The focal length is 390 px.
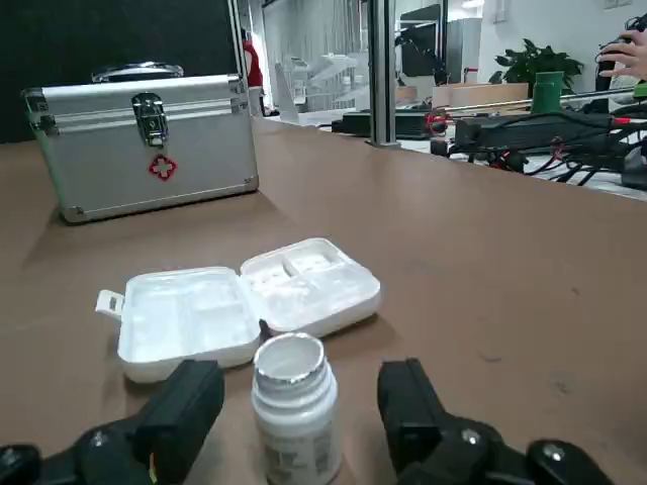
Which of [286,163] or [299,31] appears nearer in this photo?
[286,163]

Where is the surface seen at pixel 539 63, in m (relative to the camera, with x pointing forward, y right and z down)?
(3.255, 1.787, -1.544)

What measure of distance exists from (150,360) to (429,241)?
25.4 cm

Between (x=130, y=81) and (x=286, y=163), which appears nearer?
(x=130, y=81)

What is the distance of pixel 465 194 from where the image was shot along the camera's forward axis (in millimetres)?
487

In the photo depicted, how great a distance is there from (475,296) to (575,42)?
400.2 cm

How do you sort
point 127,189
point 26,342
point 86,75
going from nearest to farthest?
1. point 26,342
2. point 127,189
3. point 86,75

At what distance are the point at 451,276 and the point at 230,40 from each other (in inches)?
67.78

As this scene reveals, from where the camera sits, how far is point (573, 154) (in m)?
0.62

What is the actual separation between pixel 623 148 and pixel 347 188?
40.8 centimetres

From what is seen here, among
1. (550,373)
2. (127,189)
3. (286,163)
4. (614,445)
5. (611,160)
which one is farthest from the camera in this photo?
(286,163)

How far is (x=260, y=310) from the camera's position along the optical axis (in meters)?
0.25

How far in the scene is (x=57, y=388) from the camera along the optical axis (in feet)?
0.70

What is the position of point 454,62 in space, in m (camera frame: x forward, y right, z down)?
(4.619, 1.519, -2.196)

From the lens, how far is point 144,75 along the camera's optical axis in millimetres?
492

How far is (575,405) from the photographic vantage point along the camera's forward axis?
179 mm

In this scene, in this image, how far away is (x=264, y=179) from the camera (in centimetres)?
64.1

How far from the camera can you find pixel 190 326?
237 millimetres

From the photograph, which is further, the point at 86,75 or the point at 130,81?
the point at 86,75

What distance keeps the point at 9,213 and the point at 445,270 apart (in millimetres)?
613

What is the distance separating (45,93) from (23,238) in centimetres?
16.9

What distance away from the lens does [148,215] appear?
50.3 centimetres

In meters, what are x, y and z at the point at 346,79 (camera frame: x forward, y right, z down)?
(1.481, 0.074, -0.636)
